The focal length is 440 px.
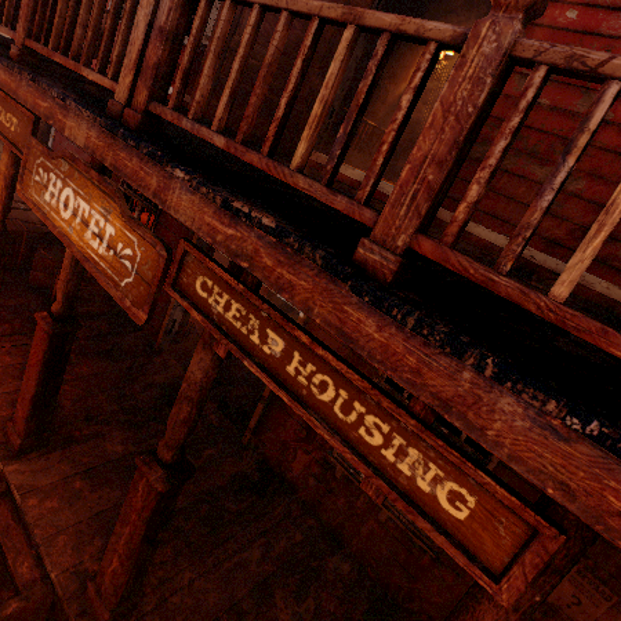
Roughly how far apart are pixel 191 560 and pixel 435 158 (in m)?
4.67

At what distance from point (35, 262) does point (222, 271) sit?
22.3ft

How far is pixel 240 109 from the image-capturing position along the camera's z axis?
5.18m

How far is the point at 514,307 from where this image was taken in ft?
7.91

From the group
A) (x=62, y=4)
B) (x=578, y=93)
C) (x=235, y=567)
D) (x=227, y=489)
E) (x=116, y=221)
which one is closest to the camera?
(x=116, y=221)

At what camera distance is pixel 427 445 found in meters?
1.66

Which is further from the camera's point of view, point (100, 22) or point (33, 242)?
point (33, 242)

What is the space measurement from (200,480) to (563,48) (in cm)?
553

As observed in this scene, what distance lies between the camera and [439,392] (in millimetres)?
1553

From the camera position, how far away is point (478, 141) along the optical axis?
4.49m

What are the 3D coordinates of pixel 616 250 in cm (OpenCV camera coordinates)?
(254, -54, 401)

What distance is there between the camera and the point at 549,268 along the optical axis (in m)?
4.27

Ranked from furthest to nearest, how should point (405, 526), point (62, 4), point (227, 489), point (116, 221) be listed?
point (227, 489)
point (405, 526)
point (62, 4)
point (116, 221)

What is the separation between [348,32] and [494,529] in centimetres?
191

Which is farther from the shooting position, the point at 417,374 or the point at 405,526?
the point at 405,526

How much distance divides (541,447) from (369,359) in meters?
0.56

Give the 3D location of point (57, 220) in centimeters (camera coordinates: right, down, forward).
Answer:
(-186, -67, 298)

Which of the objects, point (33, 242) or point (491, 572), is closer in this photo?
point (491, 572)

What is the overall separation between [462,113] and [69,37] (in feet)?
10.7

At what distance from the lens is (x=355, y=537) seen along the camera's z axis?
569 cm

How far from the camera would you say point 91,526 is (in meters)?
4.46

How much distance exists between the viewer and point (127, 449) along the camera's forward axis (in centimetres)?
546

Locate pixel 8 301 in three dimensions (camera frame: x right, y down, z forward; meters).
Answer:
(-4.98, -0.16, 6.76)
